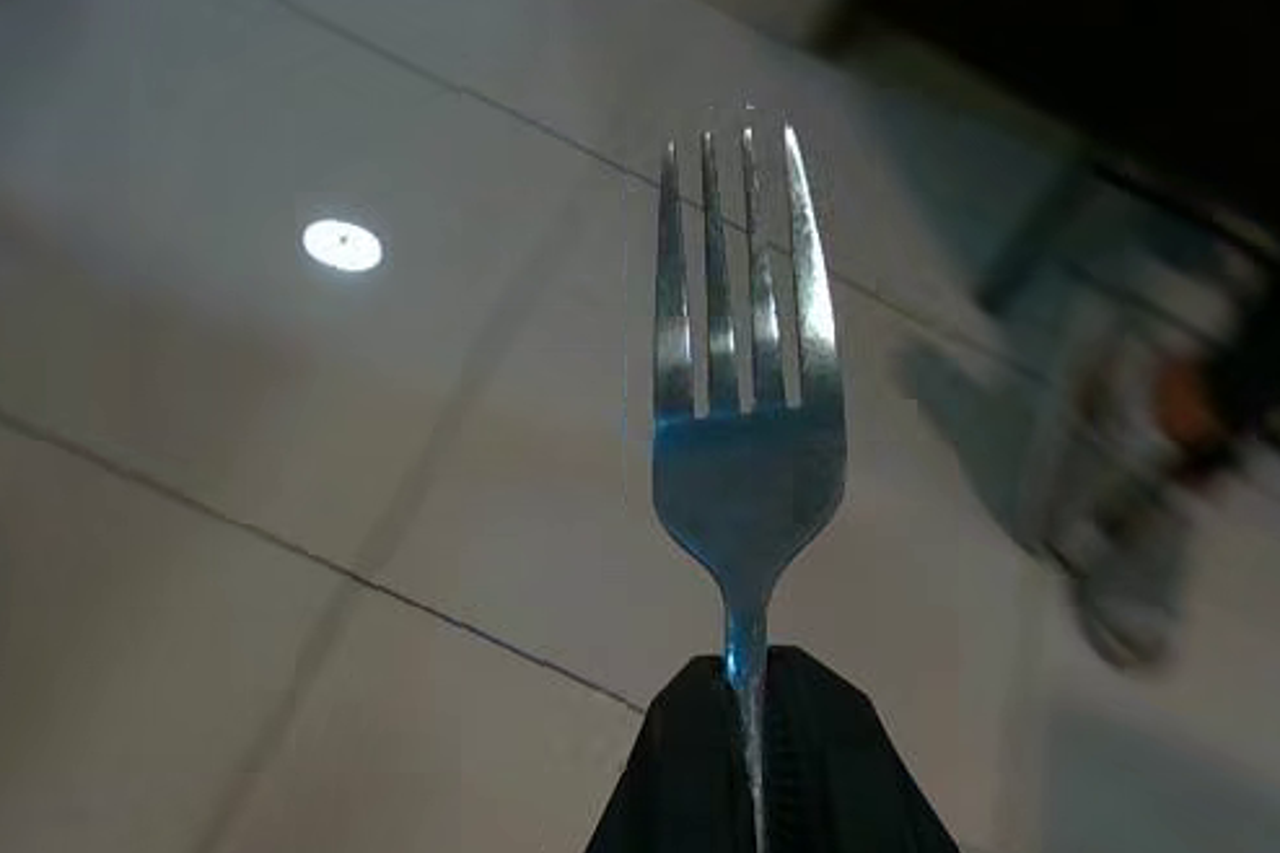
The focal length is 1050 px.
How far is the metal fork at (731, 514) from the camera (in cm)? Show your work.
Actual span ≈ 2.0 cm
Endpoints: (659, 514), (830, 514)
Apparent span = 830 − 659 = 171 px
Distance = focal length × actual span / apparent span = 1050 × 2.0 / 171 = 12.3 cm
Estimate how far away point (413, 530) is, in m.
0.88
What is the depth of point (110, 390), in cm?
87.5
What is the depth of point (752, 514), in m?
0.12
